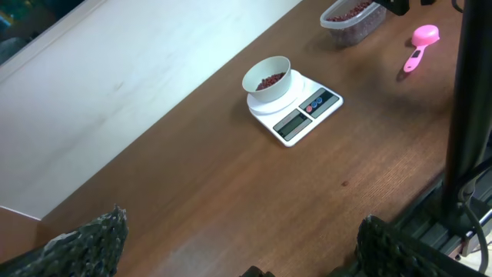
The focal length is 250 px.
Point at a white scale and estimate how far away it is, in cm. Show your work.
Position in the image: (290, 115)
Endpoints: (264, 125), (315, 82)
Span in the image = √((315 − 264)² + (125 − 82)²) = 67 px
Real span ≈ 15.0 cm
Distance from the camera = focal length × real span / span in the image = 250 × 15.0 / 67 = 56.0 cm
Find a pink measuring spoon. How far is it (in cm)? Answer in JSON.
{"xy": [426, 34], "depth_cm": 50.2}
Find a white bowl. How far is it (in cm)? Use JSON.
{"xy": [275, 65], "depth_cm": 60.5}
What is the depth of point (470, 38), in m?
0.154
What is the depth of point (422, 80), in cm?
46.3
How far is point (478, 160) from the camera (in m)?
0.217
